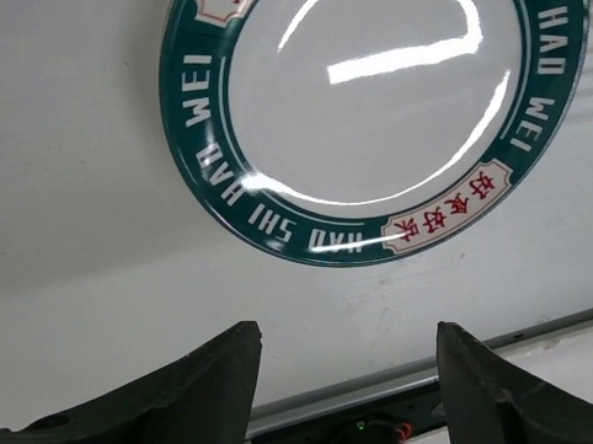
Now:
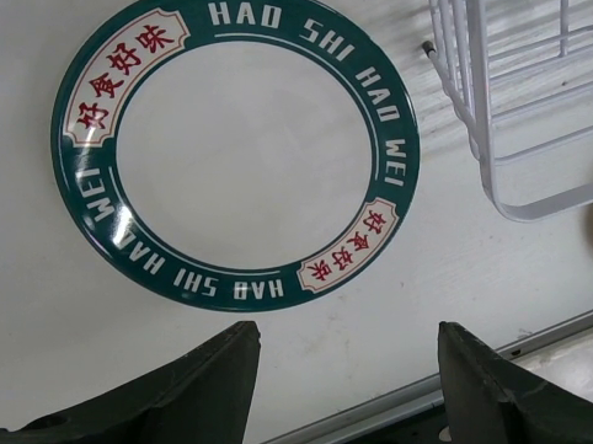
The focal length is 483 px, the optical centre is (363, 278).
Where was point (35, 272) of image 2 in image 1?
[64, 178]
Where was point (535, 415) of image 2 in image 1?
on the gripper
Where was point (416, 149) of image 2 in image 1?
[559, 113]
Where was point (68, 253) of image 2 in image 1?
[116, 161]
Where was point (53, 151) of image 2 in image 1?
[170, 18]
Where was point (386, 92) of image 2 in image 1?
[563, 41]
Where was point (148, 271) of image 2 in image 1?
[225, 200]
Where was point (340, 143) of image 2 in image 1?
[482, 89]
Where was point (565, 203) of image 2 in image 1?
out of view
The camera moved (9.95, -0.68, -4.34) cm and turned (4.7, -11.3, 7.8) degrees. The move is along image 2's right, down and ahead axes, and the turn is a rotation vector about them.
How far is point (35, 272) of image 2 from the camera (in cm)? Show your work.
Match in image 1: (64, 178)
Lens distortion: small
Corrected for the turn = (64, 178) rotated by (-4.7, 11.3, -7.8) degrees = (178, 257)
Parallax in x = 178 − 35 = 143 px
Pixels from centre = 178 − 363 = -185 px
Depth = (focal length × move right − pixels from centre × move ahead) / parallax = (483 × 9.95 − (-185) × (-4.34)) / 143 = (4805.85 − 802.9) / 143 = 4002.95 / 143 = 28.0 cm
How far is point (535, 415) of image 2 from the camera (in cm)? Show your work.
Match in image 1: it moves with the camera, so can't triangulate
Depth by eye ≈ 7.5 cm
